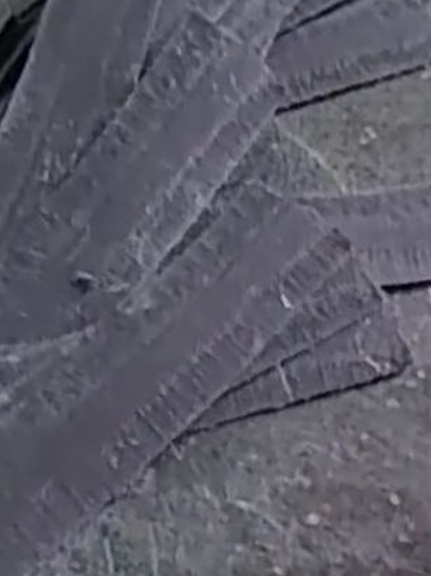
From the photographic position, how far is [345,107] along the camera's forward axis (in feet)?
0.97

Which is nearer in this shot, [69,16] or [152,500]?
[152,500]

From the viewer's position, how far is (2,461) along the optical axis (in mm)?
226

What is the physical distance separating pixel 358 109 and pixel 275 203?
5.3 cm

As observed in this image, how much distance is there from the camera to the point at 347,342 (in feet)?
0.80

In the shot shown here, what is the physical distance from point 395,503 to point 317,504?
18mm

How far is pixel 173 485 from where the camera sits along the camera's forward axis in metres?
0.23

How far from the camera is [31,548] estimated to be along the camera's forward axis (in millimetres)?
219

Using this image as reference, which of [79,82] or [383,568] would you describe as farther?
[79,82]

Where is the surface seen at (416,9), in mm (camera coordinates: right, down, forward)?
(64, -88, 318)

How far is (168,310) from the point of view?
245 millimetres

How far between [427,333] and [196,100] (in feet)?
0.29

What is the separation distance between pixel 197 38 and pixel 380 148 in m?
0.06

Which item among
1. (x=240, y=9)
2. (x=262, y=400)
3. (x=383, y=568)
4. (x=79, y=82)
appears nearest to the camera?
(x=383, y=568)

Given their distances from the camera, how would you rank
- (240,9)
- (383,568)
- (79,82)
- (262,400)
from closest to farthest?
1. (383,568)
2. (262,400)
3. (79,82)
4. (240,9)

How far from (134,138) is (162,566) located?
0.370 ft

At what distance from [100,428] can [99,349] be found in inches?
0.81

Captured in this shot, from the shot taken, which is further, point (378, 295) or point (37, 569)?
point (378, 295)

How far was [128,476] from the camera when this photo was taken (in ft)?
0.74

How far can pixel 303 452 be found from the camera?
0.23m

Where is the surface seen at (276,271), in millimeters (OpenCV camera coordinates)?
(16, -4, 251)

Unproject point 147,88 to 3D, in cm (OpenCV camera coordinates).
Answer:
(-1.8, -5.3, 26.9)

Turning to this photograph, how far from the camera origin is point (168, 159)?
26.6cm
